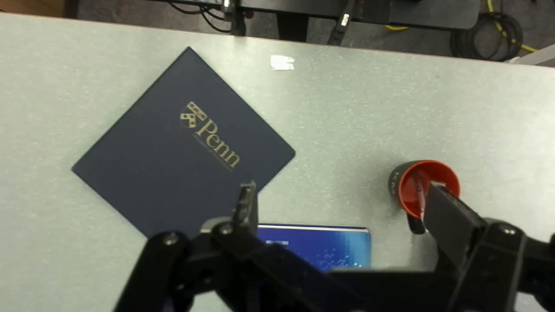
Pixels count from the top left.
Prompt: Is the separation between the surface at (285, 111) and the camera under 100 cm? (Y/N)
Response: Y

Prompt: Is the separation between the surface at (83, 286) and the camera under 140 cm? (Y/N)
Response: Y

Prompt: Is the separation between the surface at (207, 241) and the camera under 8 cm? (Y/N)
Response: N

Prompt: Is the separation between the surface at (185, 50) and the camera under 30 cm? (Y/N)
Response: N

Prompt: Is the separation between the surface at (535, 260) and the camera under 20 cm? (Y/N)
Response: Y

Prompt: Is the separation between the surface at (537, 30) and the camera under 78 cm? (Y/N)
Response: N

